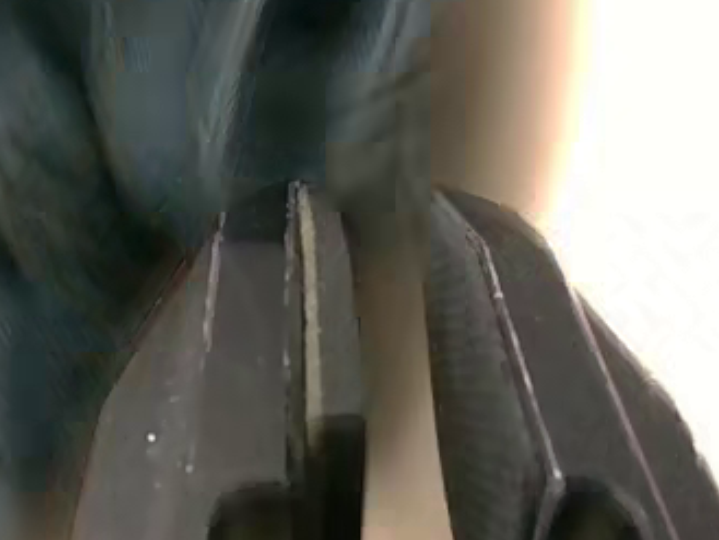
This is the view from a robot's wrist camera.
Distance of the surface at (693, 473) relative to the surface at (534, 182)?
5 cm.
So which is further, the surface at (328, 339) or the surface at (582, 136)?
The surface at (582, 136).
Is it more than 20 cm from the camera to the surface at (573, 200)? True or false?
False.
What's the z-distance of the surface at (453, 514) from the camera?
8 cm.
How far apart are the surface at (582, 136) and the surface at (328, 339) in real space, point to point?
6 cm.
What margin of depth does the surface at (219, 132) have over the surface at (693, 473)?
3 cm.
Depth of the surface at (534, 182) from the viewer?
11 cm.
